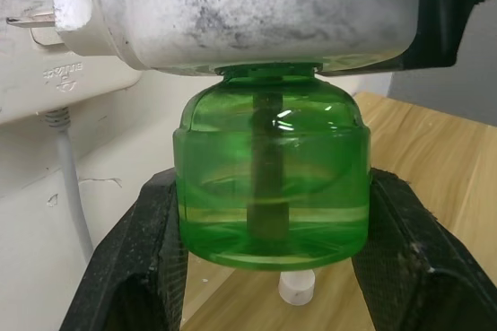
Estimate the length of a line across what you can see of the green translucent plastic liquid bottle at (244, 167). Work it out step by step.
True size: about 3.8 cm
Endpoints: (176, 167), (369, 167)
Apparent size = 369 - 176 = 193 px
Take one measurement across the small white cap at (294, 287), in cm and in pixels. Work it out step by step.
True size: about 2.7 cm
Endpoints: (278, 287), (313, 287)
Apparent size = 313 - 278 = 35 px
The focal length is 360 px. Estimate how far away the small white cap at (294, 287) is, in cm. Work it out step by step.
Distance from the camera = focal length * true size / apparent size = 360 * 2.7 / 35 = 27.8 cm
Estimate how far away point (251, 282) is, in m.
0.288
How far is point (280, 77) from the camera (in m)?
0.067
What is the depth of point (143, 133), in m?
0.243
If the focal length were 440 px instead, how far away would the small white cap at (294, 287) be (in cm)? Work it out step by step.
Distance from the camera = focal length * true size / apparent size = 440 * 2.7 / 35 = 33.9 cm
